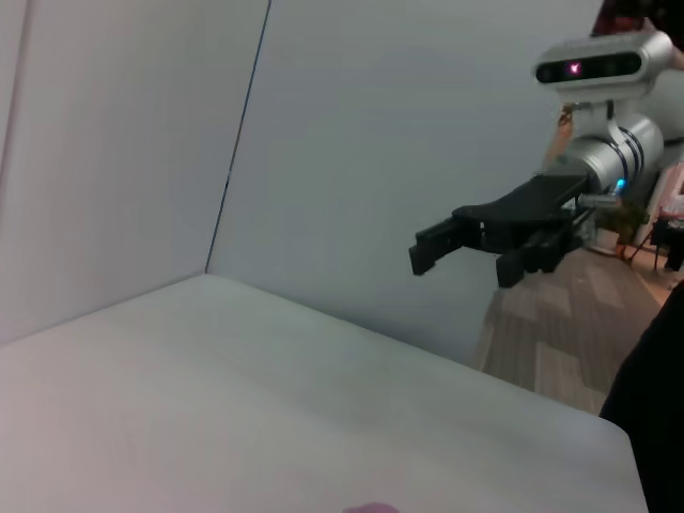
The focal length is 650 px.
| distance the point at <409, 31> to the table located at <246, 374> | 44.9 centimetres |
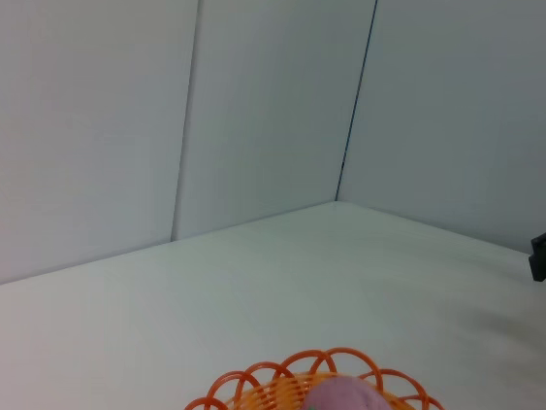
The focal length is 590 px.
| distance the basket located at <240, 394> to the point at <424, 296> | 34.8 centimetres |
